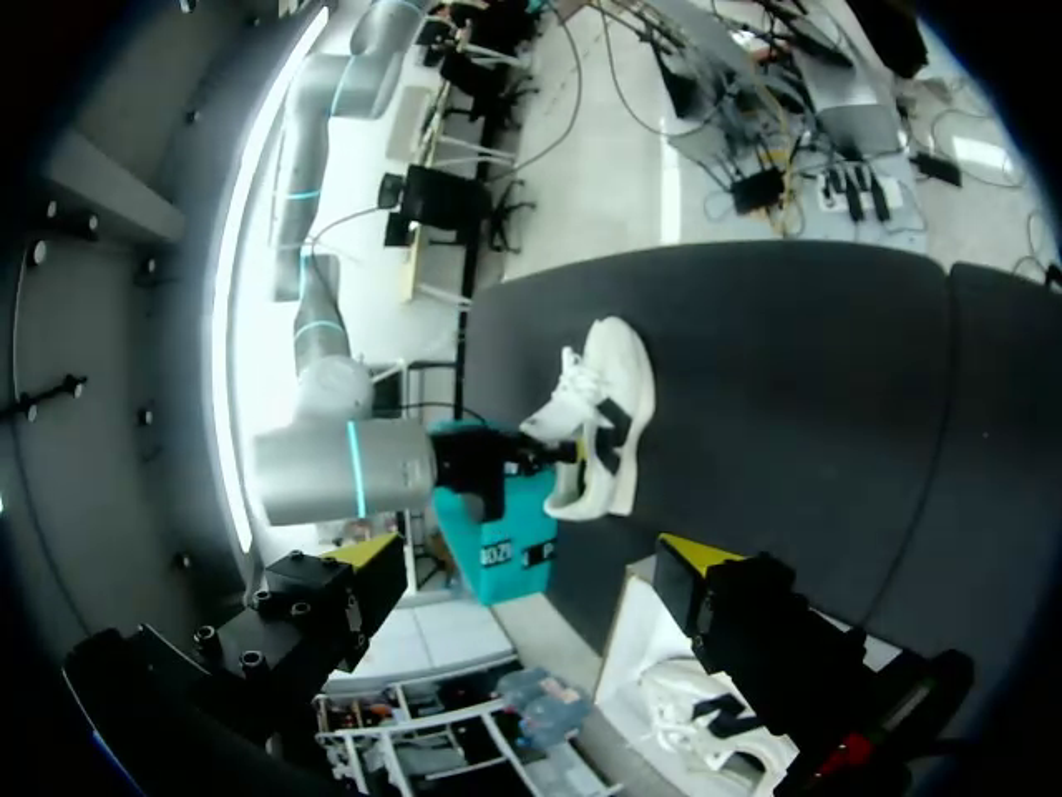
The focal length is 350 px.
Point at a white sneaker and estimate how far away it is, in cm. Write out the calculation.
Pixel: (603, 402)
Endpoints: (565, 518), (611, 318)
Span in the image = sqrt((611 - 565)^2 + (518 - 318)^2) = 205 px
Real span ≈ 28.0 cm
Depth = focal length * real span / span in the image = 350 * 28.0 / 205 = 47.8 cm
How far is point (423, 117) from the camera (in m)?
2.61
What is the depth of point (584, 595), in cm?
59.0
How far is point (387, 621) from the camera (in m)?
2.77
